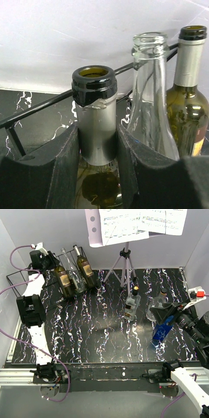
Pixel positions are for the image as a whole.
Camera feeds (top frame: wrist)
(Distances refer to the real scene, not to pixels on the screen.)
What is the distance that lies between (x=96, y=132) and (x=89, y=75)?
3.9 cm

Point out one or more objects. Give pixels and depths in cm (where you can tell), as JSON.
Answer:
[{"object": "green bottle", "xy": [188, 109], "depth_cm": 22.4}, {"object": "wall", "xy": [51, 34], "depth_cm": 20.9}, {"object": "clear empty bottle", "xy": [149, 87]}, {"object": "wine rack", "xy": [29, 112], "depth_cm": 11.3}, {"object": "wine bottle", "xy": [93, 87], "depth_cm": 10.1}]

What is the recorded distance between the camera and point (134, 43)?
15.0 cm

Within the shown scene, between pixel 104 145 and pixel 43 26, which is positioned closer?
pixel 104 145

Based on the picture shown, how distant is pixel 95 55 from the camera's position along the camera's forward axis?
257 millimetres

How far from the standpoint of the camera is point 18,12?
174 mm

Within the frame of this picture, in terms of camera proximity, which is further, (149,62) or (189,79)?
(189,79)

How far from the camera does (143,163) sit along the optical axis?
0.061 m

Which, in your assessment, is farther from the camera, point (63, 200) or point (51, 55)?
point (51, 55)

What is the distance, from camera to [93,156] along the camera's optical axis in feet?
0.422

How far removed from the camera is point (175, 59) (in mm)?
282

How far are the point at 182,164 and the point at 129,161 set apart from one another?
0.156 feet

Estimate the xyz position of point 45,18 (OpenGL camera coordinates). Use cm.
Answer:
(-6.5, 9.5, -18.6)

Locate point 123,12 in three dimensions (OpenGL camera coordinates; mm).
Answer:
(21, 103, -190)

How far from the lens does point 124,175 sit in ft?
0.322

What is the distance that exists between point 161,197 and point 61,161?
1.73 inches

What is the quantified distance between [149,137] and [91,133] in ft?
0.279

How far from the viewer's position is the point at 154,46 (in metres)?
0.144
